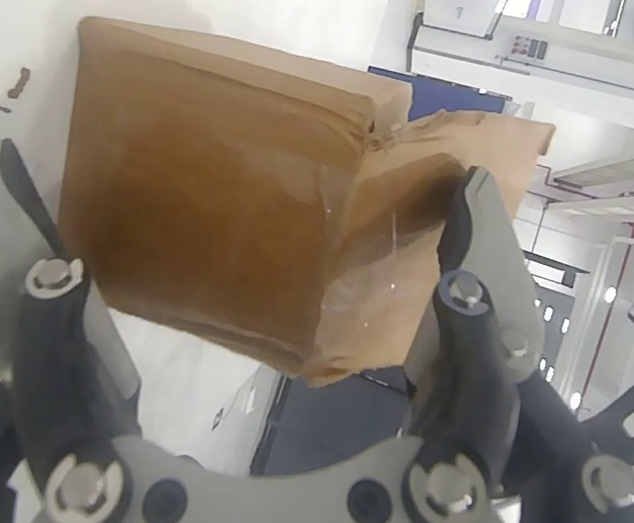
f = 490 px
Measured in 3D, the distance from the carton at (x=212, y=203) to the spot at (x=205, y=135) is 1.7 cm.
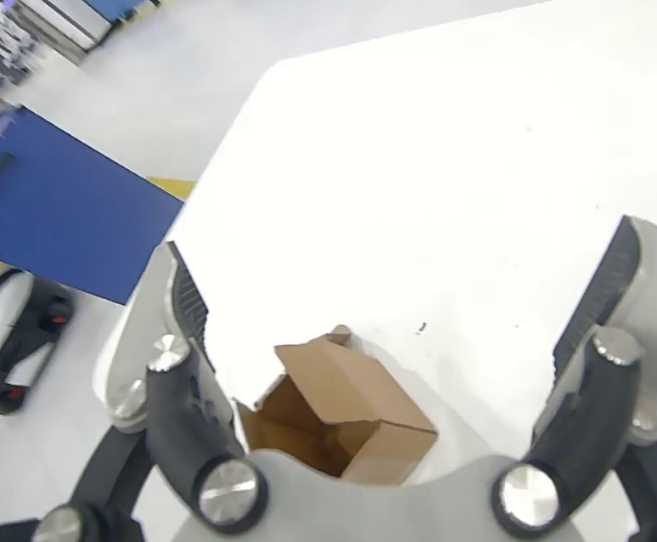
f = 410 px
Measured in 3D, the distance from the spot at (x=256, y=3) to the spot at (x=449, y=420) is 345.1 cm.
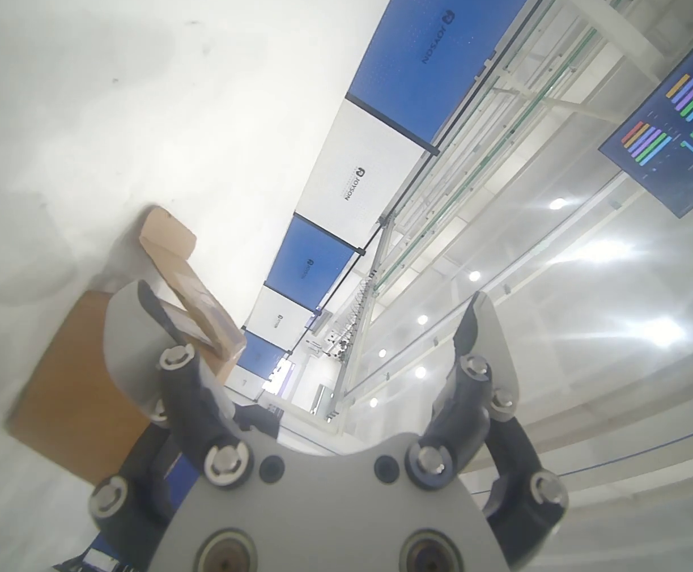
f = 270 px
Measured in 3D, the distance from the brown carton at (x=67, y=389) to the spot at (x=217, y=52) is 18.0 cm.
